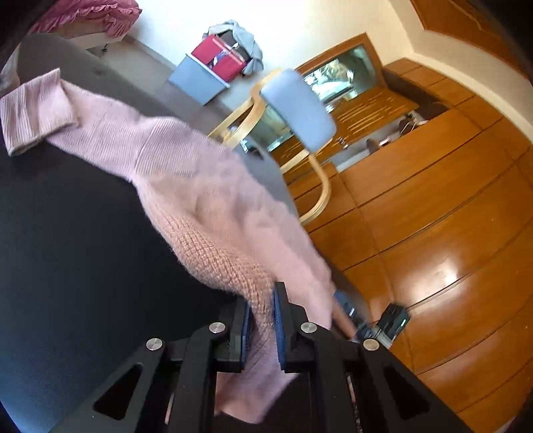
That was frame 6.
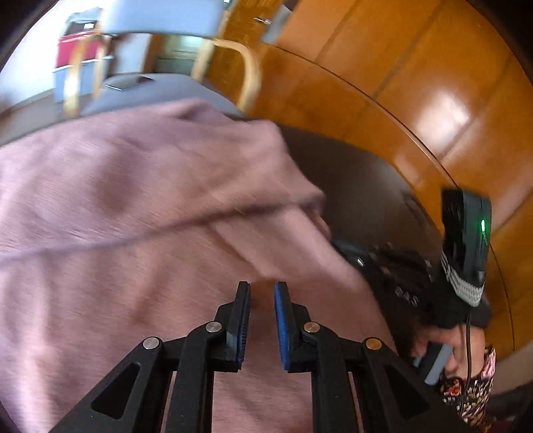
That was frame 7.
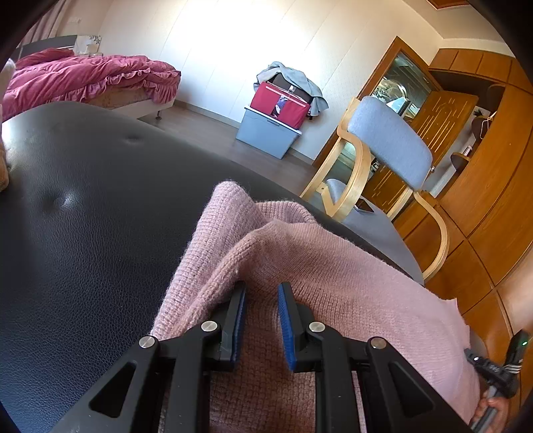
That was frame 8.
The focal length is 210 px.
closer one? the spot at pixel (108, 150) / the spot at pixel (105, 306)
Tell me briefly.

The spot at pixel (105, 306), it seems.

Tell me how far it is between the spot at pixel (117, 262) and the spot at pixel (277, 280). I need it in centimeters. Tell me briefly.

About 11 centimeters apart.

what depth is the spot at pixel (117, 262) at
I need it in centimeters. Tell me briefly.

11 centimeters or so.

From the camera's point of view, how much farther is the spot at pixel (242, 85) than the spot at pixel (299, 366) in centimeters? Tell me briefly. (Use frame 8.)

Looks like 169 centimeters.

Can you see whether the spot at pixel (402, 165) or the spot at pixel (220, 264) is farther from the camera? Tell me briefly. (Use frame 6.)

The spot at pixel (402, 165) is the more distant one.

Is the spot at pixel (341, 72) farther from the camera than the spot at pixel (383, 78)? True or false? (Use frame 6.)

true

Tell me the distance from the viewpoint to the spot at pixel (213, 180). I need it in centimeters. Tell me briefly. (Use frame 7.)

Roughly 16 centimeters.

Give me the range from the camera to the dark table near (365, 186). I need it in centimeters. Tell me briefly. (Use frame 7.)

37 centimeters.

